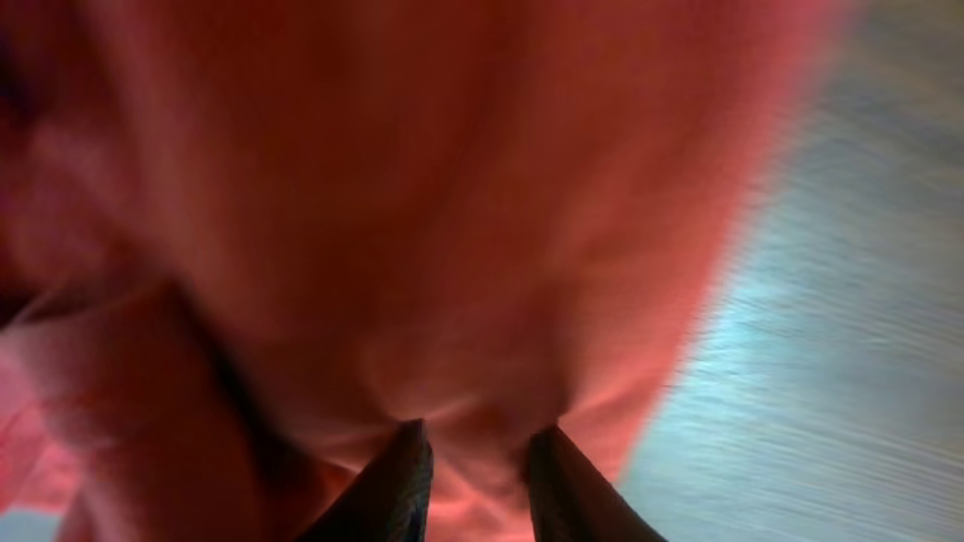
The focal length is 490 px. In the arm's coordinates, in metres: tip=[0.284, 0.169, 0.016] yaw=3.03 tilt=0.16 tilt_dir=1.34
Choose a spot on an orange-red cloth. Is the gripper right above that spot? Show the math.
Orange-red cloth: at (424, 182)
Spot straight below the gripper: (478, 400)
Error right in the picture ≈ -0.009 m
Error up in the picture ≈ 0.047 m
Picture right, in the arm's axes = (cos(yaw), sin(yaw)) = (cos(3.03), sin(3.03)) = (-0.994, 0.111)
Picture up, in the arm's axes = (-sin(yaw), cos(yaw)) = (-0.111, -0.994)
Move = error right × picture right + error up × picture up = -0.009 × (-0.994, 0.111) + 0.047 × (-0.111, -0.994) = (0.004, -0.048) m
Target = tip + move = (0.284, 0.169) + (0.004, -0.048) = (0.288, 0.121) m
Length of the move = √(0.004² + (-0.048)²) = 0.048 m
Lined up (within 0.02 m)? 0.048 ≥ 0.02, so no
